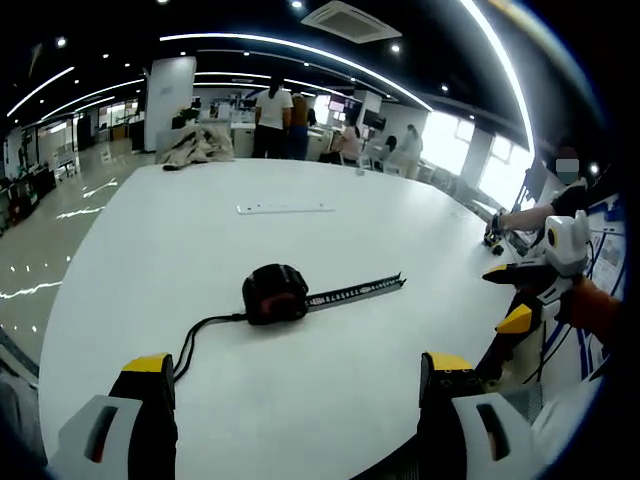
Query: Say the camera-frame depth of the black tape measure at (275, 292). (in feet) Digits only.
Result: 0.8
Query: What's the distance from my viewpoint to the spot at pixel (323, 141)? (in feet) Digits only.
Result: 10.2
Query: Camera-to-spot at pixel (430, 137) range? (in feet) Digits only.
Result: 14.5
